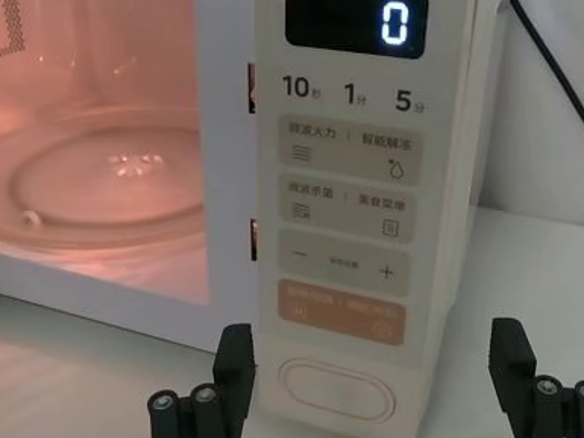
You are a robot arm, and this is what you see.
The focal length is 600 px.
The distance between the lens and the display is 0.216 m.
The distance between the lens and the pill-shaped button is 0.285 m.
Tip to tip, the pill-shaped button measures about 0.058 m.
